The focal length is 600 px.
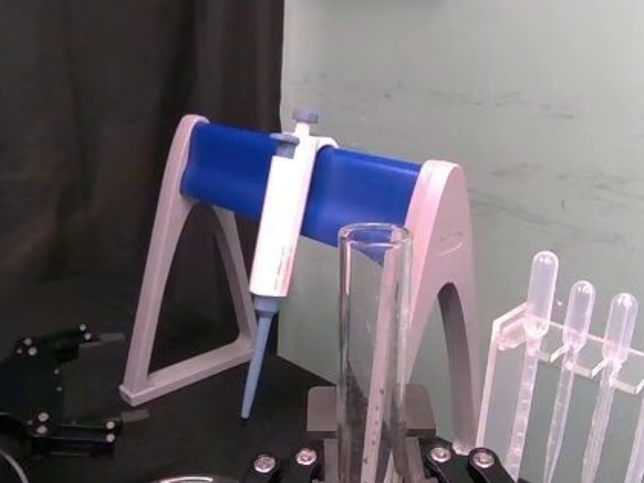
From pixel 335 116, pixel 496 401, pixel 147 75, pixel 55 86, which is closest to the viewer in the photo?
pixel 496 401

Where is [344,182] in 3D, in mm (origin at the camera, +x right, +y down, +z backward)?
(16, -43, -431)

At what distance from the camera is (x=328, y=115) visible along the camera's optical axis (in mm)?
963

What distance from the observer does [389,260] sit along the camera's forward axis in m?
0.126

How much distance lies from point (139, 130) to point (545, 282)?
0.687 metres

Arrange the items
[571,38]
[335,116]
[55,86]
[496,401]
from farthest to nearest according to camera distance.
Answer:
1. [335,116]
2. [55,86]
3. [571,38]
4. [496,401]

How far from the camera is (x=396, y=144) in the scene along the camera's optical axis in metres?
0.888

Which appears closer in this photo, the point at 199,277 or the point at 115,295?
the point at 115,295

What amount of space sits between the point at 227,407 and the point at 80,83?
19.23 inches

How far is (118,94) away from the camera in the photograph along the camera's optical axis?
0.846m

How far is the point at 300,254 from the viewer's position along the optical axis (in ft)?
3.598

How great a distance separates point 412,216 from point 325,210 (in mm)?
81

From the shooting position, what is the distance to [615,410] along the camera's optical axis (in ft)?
2.514

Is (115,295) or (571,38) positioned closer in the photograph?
(571,38)

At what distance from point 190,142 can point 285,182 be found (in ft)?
0.559

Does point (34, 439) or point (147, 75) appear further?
point (147, 75)

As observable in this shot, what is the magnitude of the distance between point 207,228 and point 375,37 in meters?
0.410

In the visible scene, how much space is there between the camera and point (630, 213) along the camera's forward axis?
2.267 ft

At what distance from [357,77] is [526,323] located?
0.620 metres

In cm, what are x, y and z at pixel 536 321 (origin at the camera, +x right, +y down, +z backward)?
(12.9, 4.8, -36.6)

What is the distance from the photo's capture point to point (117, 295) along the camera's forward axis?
2.687 ft

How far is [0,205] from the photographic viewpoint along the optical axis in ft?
2.579

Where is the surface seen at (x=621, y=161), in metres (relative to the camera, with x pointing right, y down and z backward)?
(0.344, -0.092, -0.684)
